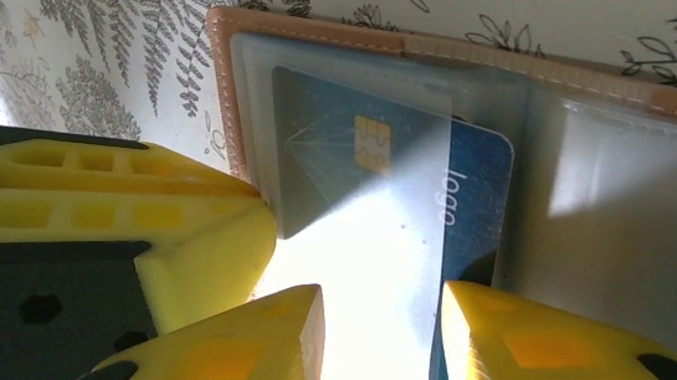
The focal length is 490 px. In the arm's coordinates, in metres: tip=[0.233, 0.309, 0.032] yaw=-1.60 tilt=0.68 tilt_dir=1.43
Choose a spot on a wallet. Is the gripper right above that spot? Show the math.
Wallet: pixel (639, 226)
Going straight down, the gripper lands at: (414, 278)
Offset right in the picture ≈ 0.038 m
Offset up in the picture ≈ 0.024 m
Picture right, in the arm's axes = (cos(yaw), sin(yaw)) = (cos(-1.60), sin(-1.60)) = (-0.029, -1.000)
Picture up, in the arm's axes = (-sin(yaw), cos(yaw)) = (1.000, -0.029)
Move = offset right × picture right + offset up × picture up = 0.038 × (-0.029, -1.000) + 0.024 × (1.000, -0.029) = (0.023, -0.039) m
New position = tip + move = (0.233, 0.309) + (0.023, -0.039) = (0.256, 0.270) m
Distance to move = √(0.023² + (-0.039)²) = 0.045 m
Lined up (within 0.02 m)? 0.045 ≥ 0.02, so no
